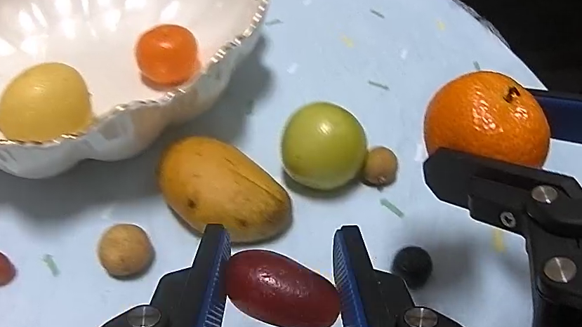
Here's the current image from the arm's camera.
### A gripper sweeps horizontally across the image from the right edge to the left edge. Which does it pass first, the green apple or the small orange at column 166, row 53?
the green apple

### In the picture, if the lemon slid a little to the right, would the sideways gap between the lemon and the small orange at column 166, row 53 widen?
no

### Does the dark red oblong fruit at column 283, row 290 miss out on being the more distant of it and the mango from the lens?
yes

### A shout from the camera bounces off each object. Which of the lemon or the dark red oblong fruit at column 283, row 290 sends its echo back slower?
the lemon

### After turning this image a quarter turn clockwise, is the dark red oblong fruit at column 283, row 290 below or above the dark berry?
above

